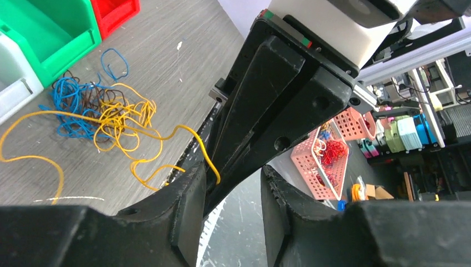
Relative to the gripper's fingertips, which is farther away, the green bin at (51, 26) or the white bin at (20, 83)?
The green bin.
With respect to the picture, does the red bin at (115, 11) head down or up to reach the white bin at (20, 83)?
Down.
Does the red bin at (115, 11) show up to the left of the hand in the frame?
Yes.
